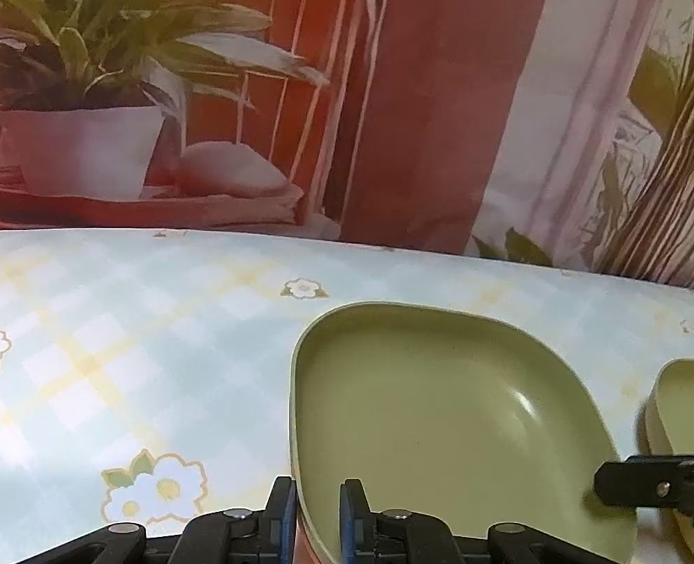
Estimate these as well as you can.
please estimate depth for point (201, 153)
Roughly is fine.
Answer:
36 cm.
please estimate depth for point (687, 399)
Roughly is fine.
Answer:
25 cm.
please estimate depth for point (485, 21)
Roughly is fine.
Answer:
30 cm.
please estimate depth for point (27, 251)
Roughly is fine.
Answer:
28 cm.
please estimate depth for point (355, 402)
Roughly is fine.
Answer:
20 cm.
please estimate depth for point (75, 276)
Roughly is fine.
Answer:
27 cm.
